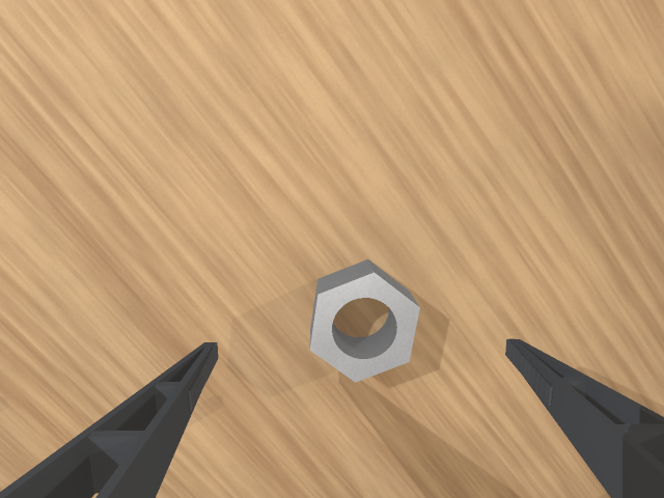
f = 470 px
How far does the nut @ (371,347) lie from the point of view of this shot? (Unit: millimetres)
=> Approx. 188 mm
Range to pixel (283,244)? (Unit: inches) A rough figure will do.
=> Approx. 7 in
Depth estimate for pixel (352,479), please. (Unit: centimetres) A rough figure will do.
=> Approx. 21 cm
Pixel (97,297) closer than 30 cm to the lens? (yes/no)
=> Yes
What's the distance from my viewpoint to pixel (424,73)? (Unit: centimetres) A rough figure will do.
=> Approx. 18 cm
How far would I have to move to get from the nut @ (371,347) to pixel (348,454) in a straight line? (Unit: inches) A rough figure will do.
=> Approx. 2 in
